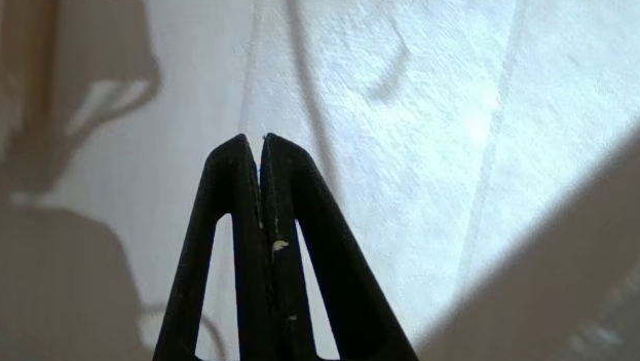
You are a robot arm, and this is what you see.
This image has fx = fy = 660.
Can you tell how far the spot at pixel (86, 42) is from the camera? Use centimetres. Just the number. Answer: 50.8
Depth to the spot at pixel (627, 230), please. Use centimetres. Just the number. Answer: 60.3
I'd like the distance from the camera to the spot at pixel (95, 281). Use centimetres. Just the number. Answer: 54.5
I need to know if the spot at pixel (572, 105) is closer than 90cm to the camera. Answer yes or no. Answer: Yes.
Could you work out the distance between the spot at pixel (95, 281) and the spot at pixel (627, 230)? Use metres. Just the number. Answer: 0.449
